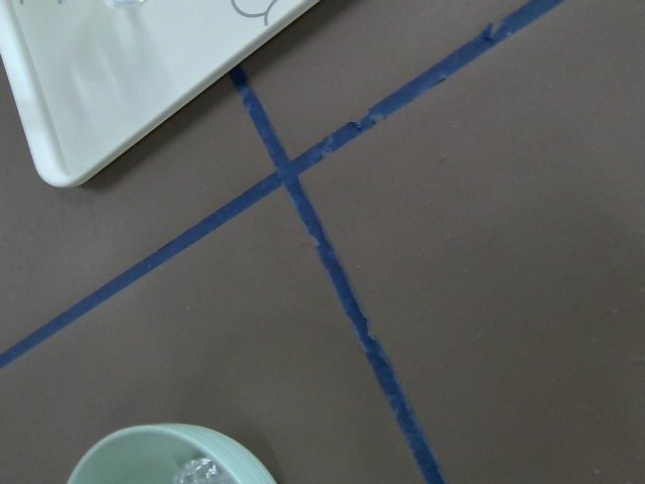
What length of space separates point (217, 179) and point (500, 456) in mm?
219

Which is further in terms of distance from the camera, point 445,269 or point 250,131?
point 250,131

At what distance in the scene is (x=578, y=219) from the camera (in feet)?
0.709

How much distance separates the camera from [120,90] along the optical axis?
0.327 metres

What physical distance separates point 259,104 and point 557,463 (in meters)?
0.247

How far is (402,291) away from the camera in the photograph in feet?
0.799

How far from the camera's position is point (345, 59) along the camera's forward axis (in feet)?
0.875

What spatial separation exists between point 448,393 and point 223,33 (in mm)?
252

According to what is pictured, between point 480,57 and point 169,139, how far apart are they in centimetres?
19.8

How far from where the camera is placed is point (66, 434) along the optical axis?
32.4 cm

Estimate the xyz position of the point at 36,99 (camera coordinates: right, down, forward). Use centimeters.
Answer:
(-22.0, -10.8, 35.6)

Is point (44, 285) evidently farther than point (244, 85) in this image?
Yes

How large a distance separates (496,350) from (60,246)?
11.93 inches

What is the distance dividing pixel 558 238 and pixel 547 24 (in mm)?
105

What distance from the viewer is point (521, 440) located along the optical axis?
21.7 cm

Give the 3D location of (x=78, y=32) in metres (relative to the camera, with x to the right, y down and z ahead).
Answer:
(-0.185, -0.156, 0.350)

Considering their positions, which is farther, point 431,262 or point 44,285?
point 44,285

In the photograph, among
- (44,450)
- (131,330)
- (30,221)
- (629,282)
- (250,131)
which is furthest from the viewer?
(30,221)

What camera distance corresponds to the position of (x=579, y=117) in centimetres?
21.9

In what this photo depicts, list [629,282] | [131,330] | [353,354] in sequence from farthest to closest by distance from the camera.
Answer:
[131,330]
[353,354]
[629,282]

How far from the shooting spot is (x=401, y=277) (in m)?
0.245

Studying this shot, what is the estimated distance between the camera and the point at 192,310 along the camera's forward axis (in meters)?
0.292

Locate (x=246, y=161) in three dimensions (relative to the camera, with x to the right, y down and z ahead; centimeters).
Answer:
(-4.8, -4.8, 28.6)
